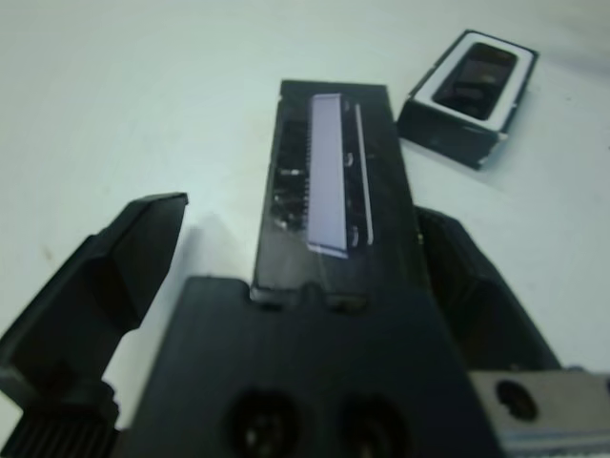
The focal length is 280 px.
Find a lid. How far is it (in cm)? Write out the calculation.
Location: (335, 182)
Edges: (265, 193), (411, 198)
Size in pixels = sqrt((411 - 265)^2 + (198 - 193)^2) = 146 px
True size ≈ 5.3 cm
Distance from the camera = focal length * true size / size in pixels = 280 * 5.3 / 146 = 10.2 cm
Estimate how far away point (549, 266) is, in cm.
11.8
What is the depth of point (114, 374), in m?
0.095
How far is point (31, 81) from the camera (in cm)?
19.0
